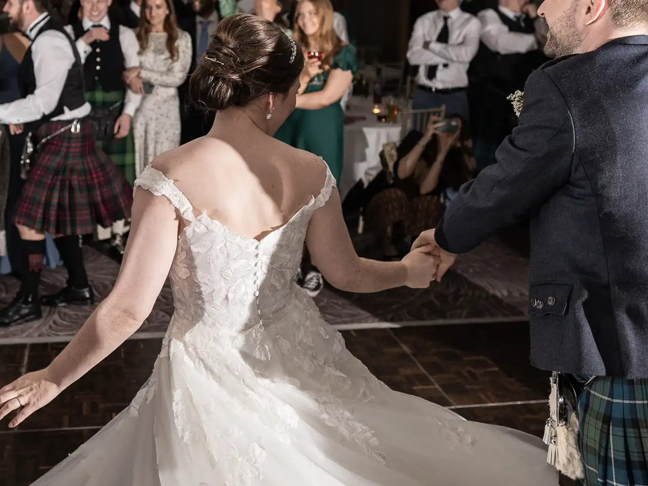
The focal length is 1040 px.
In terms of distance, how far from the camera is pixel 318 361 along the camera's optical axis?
90.9 inches

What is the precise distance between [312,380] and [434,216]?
3.96 metres

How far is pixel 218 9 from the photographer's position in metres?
7.31

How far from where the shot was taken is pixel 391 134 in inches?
249

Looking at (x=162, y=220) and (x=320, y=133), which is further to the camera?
(x=320, y=133)

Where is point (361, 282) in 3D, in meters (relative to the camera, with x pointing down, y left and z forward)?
(0.09, -0.09, 2.36)

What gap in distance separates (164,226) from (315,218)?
36 centimetres

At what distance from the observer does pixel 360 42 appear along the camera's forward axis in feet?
27.1

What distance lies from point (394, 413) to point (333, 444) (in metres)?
0.21

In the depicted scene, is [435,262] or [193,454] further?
[435,262]

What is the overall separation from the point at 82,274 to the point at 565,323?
12.0 ft

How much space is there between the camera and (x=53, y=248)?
5915mm

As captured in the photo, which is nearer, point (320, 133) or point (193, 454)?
point (193, 454)

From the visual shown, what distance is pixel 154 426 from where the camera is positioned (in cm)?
219

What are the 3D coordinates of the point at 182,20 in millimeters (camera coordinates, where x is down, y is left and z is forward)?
(-1468, 931, 6843)

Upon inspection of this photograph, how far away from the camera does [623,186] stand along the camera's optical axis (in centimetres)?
180

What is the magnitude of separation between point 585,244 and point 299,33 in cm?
369

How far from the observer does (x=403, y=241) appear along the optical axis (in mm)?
6204

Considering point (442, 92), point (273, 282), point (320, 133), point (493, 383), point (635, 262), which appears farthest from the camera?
point (442, 92)

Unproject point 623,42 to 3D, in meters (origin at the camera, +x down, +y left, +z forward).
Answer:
(-0.36, -0.54, 1.86)

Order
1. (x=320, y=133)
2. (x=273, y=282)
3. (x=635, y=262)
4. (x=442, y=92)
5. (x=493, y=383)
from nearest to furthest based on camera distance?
1. (x=635, y=262)
2. (x=273, y=282)
3. (x=493, y=383)
4. (x=320, y=133)
5. (x=442, y=92)

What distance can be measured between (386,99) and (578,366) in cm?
491

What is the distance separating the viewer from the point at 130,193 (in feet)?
17.2
